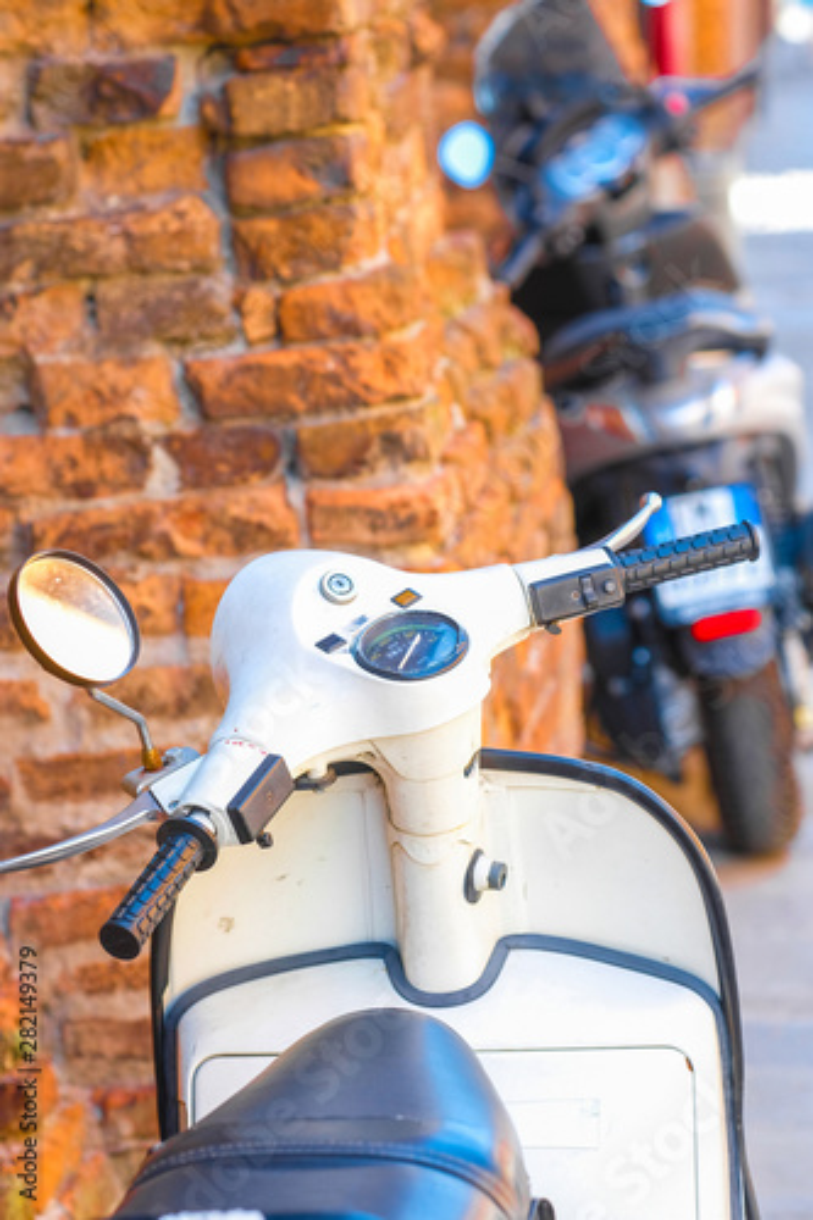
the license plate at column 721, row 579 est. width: 0.17 m
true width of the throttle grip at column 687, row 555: 0.03 m
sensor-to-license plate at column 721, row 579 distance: 3.44 m
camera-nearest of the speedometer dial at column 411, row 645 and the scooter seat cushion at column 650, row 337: the speedometer dial
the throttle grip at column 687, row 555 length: 0.11 m
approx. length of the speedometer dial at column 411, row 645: 0.09 m
